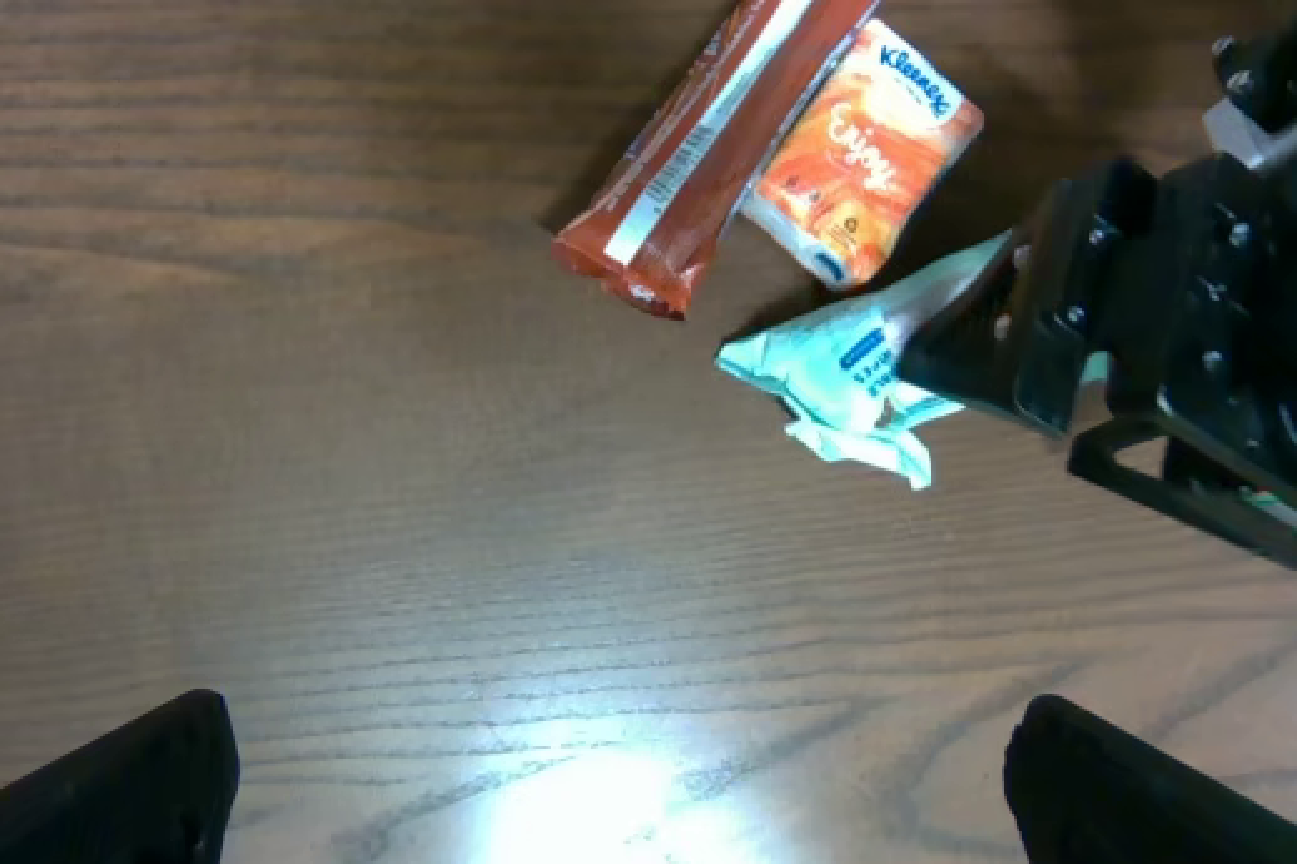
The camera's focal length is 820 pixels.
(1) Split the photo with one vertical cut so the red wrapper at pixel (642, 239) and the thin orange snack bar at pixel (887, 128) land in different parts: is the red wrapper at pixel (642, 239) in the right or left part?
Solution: left
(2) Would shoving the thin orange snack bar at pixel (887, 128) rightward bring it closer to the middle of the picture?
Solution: no
